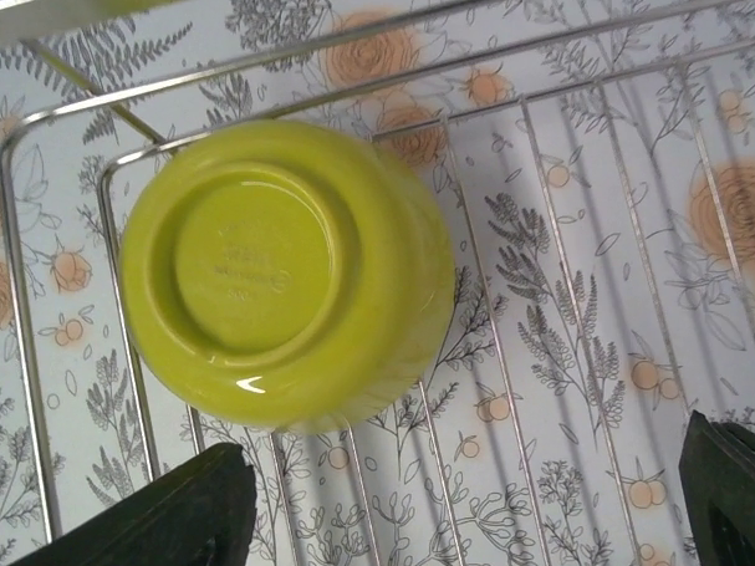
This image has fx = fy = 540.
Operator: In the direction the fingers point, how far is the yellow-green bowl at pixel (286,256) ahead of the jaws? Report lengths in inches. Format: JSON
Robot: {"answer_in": 2.6}
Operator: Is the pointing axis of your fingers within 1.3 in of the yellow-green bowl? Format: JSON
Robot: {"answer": false}
